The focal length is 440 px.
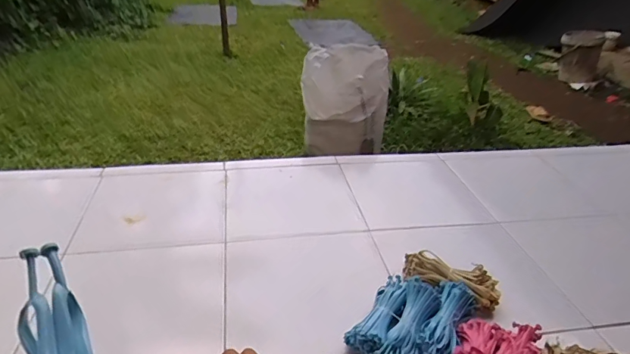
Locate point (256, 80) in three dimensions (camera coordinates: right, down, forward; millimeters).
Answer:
(-362, -595, 2704)

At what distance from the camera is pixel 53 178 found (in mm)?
1354

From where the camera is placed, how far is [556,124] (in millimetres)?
2459

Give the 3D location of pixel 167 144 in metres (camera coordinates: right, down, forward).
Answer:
(-0.695, -0.155, 2.069)

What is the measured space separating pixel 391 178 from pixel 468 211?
0.295 m

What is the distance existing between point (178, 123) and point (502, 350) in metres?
1.882

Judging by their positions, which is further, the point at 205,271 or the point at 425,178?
the point at 425,178

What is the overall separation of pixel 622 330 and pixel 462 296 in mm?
371

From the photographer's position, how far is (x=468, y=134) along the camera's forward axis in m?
2.136

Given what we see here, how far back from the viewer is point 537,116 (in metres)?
2.592

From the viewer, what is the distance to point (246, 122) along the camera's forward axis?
2.301 metres

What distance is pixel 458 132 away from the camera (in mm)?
2139

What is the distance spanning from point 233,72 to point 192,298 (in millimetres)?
1989

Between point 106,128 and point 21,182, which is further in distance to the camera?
point 106,128

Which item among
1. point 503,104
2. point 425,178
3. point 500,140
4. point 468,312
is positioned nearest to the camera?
point 468,312

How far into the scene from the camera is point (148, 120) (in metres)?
2.182

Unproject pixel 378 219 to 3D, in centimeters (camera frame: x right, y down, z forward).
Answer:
(26.3, 17.6, 180.4)

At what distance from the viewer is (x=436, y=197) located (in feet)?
5.214

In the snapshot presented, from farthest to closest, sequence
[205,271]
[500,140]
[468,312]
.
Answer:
[500,140]
[205,271]
[468,312]

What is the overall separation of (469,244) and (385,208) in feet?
1.870

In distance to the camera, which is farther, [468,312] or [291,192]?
[291,192]

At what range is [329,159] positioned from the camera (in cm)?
148.7

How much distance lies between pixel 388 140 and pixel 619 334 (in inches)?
49.54
